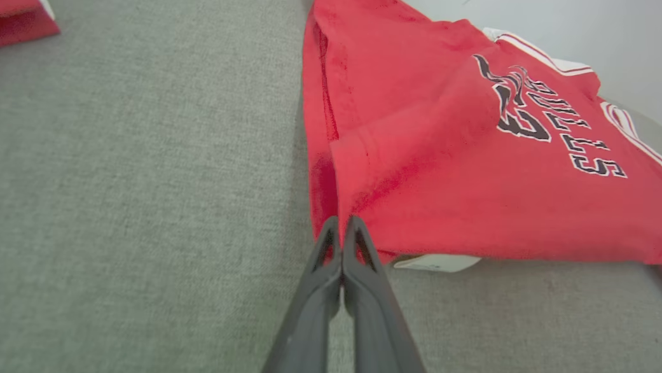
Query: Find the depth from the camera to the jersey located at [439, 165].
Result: ~171 mm.
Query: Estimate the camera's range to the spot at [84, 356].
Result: ~94 mm.
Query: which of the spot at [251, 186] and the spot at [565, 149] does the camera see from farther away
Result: The spot at [565, 149].
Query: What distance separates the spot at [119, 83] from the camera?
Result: ~151 mm.
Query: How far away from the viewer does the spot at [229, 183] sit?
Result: ~139 mm.
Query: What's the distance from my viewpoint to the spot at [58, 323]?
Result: ~96 mm.
